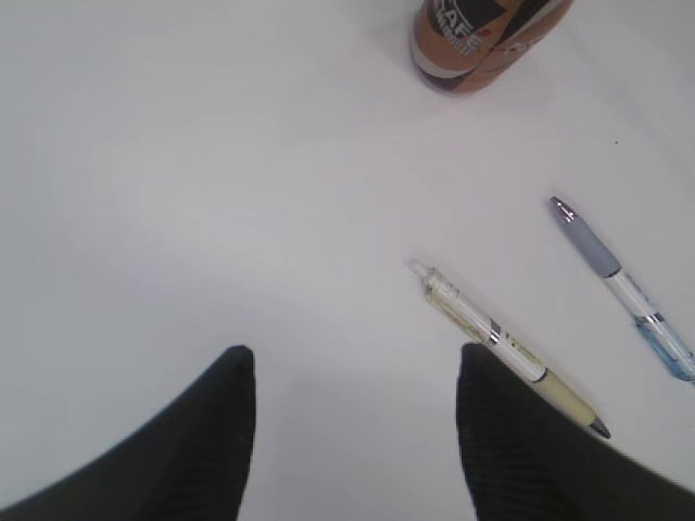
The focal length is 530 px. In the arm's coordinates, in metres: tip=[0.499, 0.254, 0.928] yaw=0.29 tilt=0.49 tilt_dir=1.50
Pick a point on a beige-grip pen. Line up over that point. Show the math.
Beige-grip pen: at (442, 293)
Going straight down, the gripper lands at: (296, 329)
Gap right in the image ≈ 0.078 m
Gap up in the image ≈ 0.020 m
Image right, in the arm's axes = (cos(yaw), sin(yaw)) = (cos(0.29), sin(0.29)) = (0.958, 0.286)
Image up, in the arm's axes = (-sin(yaw), cos(yaw)) = (-0.286, 0.958)
Move = gap right × image right + gap up × image up = 0.078 × (0.958, 0.286) + 0.020 × (-0.286, 0.958) = (0.069, 0.041) m
New position = tip + move = (0.499, 0.254) + (0.069, 0.041) = (0.568, 0.295) m
Length of the move = √(0.069² + 0.041²) = 0.080 m
Lined up before the move (within 0.02 m)? 0.080 ≥ 0.02, so no
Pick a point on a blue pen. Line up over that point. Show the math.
Blue pen: at (665, 341)
Going straight down, the gripper lands at: (296, 329)
Gap right in the image ≈ 0.211 m
Gap up in the image ≈ -0.007 m
Image right, in the arm's axes = (cos(yaw), sin(yaw)) = (cos(0.29), sin(0.29)) = (0.958, 0.286)
Image up, in the arm's axes = (-sin(yaw), cos(yaw)) = (-0.286, 0.958)
Move = gap right × image right + gap up × image up = 0.211 × (0.958, 0.286) + (-0.007) × (-0.286, 0.958) = (0.204, 0.054) m
New position = tip + move = (0.499, 0.254) + (0.204, 0.054) = (0.703, 0.308) m
Length of the move = √(0.204² + 0.054²) = 0.211 m
Lined up before the move (within 0.02 m)? 0.211 ≥ 0.02, so no
